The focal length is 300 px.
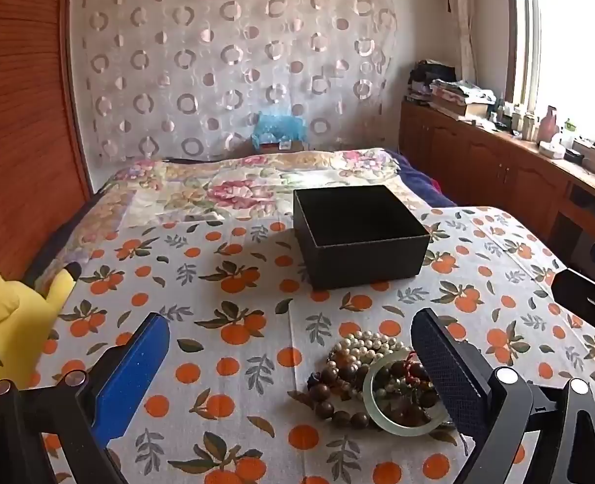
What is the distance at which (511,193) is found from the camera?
124.7 centimetres

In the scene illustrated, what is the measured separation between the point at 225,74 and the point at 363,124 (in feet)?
3.56

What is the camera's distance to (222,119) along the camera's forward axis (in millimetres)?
1953

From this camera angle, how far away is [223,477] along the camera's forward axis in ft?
0.51

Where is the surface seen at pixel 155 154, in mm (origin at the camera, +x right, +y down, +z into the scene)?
(-1042, -635, 1967)

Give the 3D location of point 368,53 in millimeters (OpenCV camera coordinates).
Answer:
(527, -1356, 1835)

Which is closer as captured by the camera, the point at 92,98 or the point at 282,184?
the point at 282,184

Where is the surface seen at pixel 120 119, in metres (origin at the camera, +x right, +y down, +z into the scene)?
(-1.263, -0.862, 1.759)

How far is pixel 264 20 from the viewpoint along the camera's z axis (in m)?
1.62

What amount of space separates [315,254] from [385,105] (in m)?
2.19

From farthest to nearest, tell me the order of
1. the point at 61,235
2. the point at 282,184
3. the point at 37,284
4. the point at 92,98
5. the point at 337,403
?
1. the point at 92,98
2. the point at 282,184
3. the point at 61,235
4. the point at 37,284
5. the point at 337,403

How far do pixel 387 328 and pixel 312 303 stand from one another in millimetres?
78

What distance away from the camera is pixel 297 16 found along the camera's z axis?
1.64 m

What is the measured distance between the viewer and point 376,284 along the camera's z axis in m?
0.32

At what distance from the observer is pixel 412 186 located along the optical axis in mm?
1259

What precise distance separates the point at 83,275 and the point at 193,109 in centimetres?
187.7

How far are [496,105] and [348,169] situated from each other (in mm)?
1194

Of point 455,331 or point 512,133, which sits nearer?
point 455,331

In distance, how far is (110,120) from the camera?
1737mm

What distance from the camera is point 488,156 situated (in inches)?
53.92

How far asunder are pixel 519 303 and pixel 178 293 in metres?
0.39

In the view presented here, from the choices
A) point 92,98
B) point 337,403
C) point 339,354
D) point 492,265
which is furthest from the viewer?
point 92,98

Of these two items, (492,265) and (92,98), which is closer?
(492,265)
